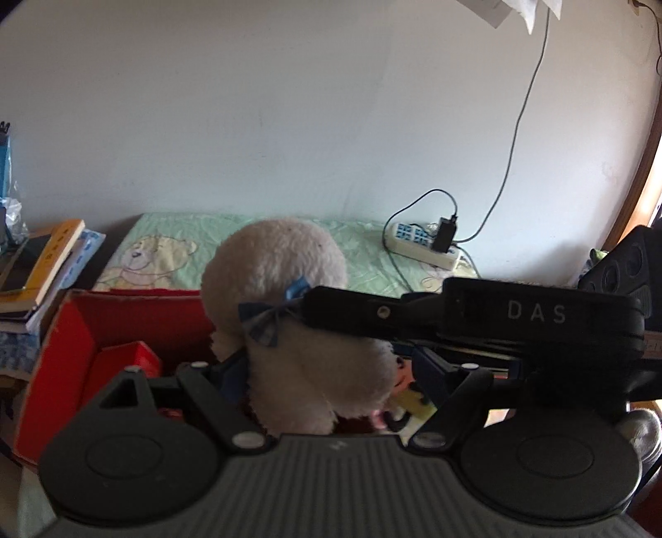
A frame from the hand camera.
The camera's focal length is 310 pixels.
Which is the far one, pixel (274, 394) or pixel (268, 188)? Pixel (268, 188).
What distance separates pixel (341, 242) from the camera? 64.8 cm.
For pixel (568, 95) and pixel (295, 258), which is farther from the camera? Pixel (568, 95).
